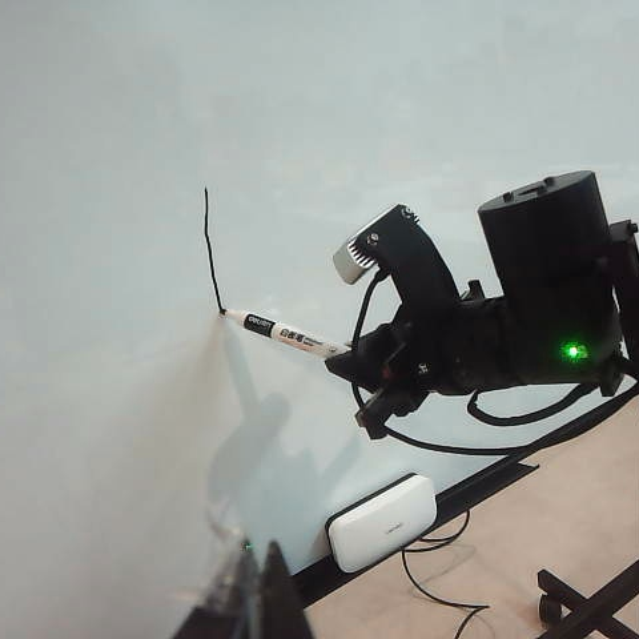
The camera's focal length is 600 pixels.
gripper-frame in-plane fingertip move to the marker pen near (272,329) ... Left by 3 centimetres / down by 19 centimetres.
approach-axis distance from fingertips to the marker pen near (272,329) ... 40 centimetres.
